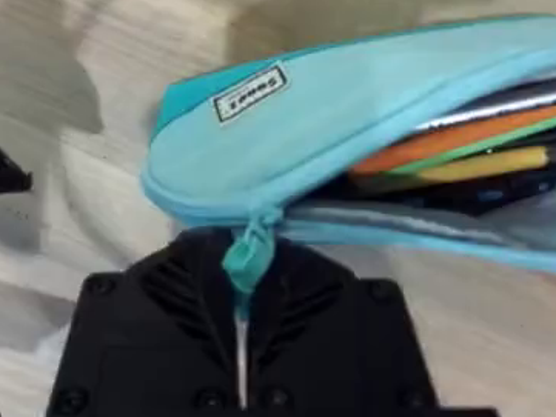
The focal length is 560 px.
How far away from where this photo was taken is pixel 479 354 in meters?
0.341

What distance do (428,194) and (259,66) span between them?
102 mm

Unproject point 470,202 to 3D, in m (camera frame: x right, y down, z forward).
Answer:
(0.090, -0.003, 0.273)

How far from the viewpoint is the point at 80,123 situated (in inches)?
10.94

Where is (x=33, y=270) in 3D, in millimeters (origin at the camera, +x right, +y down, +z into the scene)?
(-135, 34, 302)

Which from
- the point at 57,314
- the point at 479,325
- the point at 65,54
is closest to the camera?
the point at 65,54

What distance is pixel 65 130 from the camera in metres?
0.278

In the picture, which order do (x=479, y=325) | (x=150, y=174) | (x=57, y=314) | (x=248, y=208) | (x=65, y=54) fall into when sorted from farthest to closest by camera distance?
(x=479, y=325) > (x=57, y=314) > (x=65, y=54) > (x=150, y=174) > (x=248, y=208)

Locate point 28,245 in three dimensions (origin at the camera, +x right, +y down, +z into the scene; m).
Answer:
(-0.136, 0.020, 0.298)

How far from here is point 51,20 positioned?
0.261 m

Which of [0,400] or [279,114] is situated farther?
[0,400]

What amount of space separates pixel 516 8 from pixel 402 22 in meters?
0.054

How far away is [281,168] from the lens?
0.211 meters

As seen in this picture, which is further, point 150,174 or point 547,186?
point 547,186

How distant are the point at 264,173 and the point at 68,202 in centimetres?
13.2

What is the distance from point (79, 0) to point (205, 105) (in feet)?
0.272

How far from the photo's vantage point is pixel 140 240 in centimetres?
30.1

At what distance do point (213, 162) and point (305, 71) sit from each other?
5.4 cm

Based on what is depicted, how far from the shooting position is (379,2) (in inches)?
10.62

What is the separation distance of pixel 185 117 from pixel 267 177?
2.25 inches

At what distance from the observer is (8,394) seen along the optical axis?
328 millimetres

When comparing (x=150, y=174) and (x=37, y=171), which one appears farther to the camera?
(x=37, y=171)

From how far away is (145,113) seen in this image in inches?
10.97
